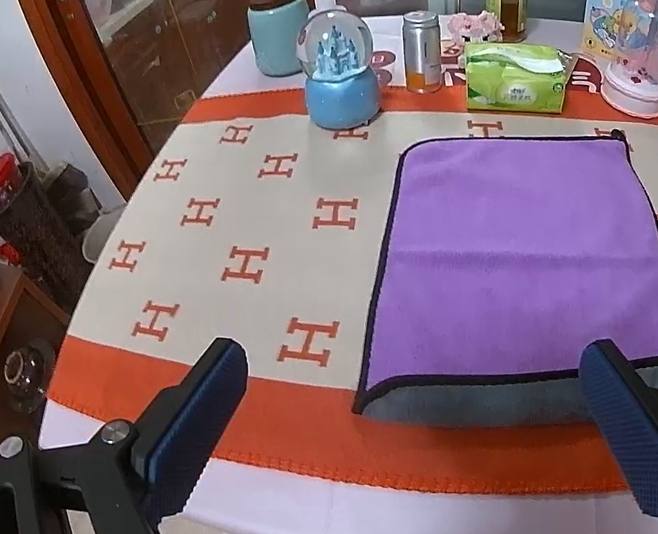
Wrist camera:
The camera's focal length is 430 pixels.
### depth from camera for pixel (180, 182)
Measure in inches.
21.8 inches

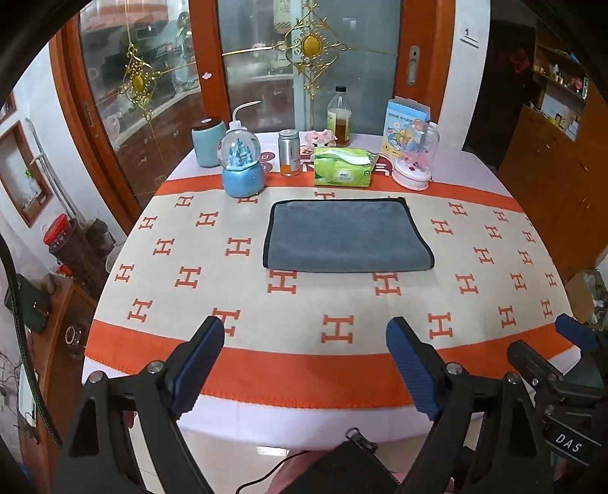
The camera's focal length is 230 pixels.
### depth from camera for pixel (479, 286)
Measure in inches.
14.4 inches

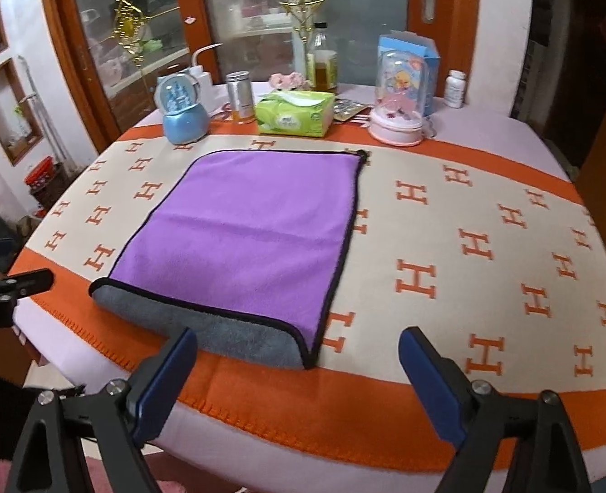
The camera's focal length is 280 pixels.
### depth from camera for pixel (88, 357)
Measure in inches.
9.7 inches

